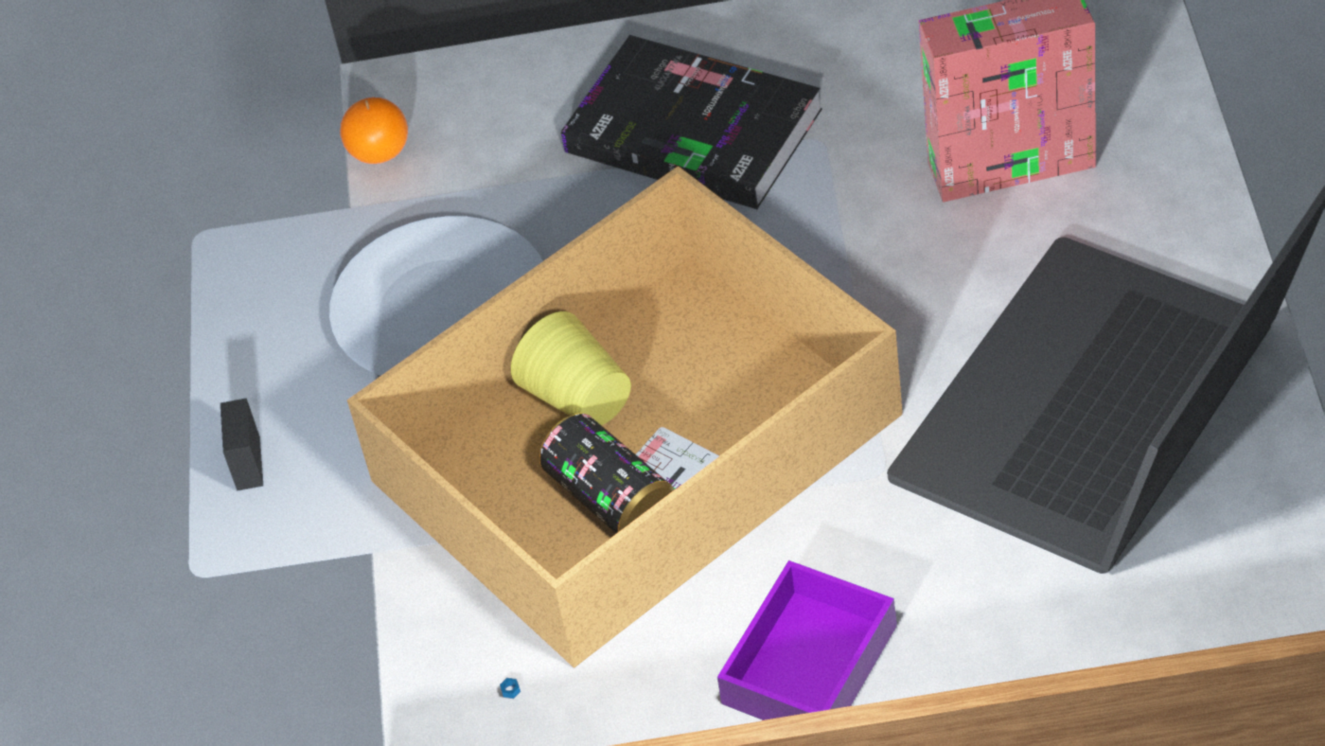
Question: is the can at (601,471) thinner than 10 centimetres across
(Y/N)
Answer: Y.

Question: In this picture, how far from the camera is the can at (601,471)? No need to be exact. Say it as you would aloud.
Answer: Two hundred sixty-nine centimetres.

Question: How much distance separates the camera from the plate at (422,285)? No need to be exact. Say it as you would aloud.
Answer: Two hundred ninety-four centimetres.

